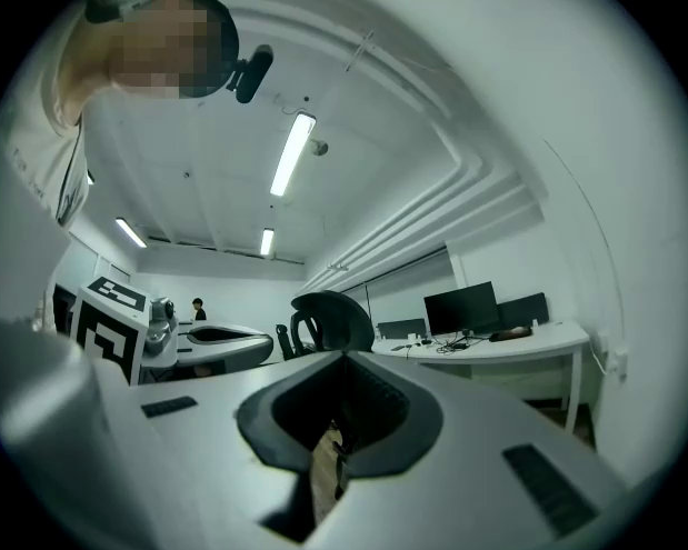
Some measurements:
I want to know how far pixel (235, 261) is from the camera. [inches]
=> I'd say 168.5 inches.
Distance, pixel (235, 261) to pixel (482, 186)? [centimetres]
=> About 538.2 centimetres, straight-line.
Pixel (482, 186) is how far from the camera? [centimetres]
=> 113.7 centimetres from the camera.
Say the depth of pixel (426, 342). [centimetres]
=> About 146.5 centimetres.
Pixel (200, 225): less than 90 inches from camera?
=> No.
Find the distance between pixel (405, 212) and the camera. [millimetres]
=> Around 1461 millimetres.
